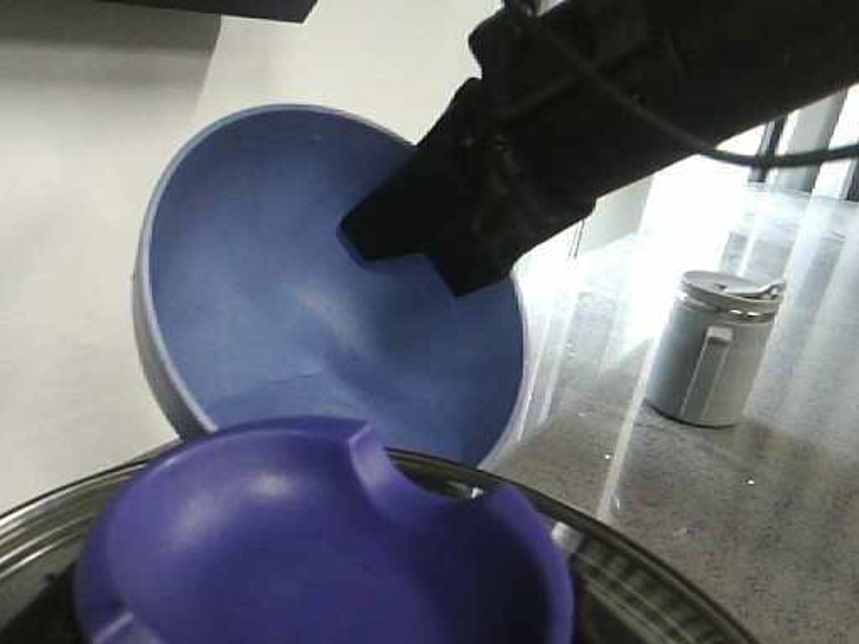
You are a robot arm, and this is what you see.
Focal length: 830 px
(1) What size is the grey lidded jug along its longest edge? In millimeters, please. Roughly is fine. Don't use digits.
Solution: One hundred forty-three millimetres
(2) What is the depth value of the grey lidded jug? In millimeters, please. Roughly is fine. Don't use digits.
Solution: Seven hundred twenty-four millimetres
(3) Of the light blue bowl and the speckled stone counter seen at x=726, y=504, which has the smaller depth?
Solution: The light blue bowl
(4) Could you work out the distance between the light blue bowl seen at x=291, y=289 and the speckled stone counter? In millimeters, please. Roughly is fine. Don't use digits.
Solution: Four hundred fifty-five millimetres
